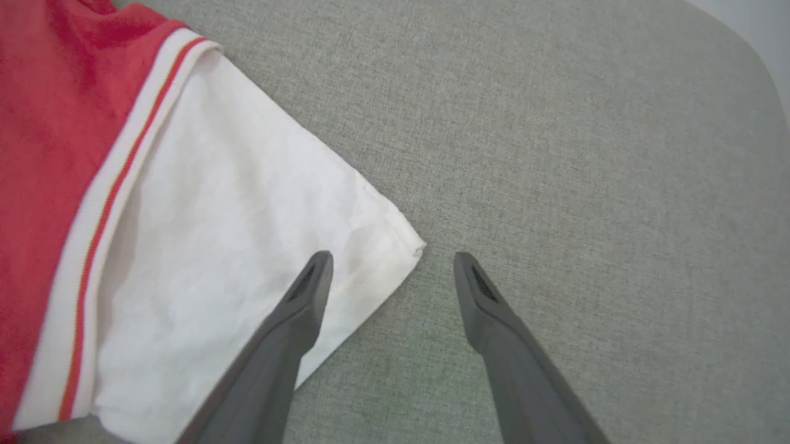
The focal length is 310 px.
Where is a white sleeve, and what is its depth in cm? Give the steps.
Location: (248, 199)
Edges: (93, 410), (323, 144)
Span in the image = sqrt((323 - 93)^2 + (410 - 144)^2) = 352 px
Real span ≈ 13.1 cm
Distance from the camera = focal length * real span / span in the image = 310 * 13.1 / 352 = 11.5 cm
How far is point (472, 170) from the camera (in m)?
0.148
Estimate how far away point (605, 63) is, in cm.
19.3
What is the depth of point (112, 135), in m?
0.115
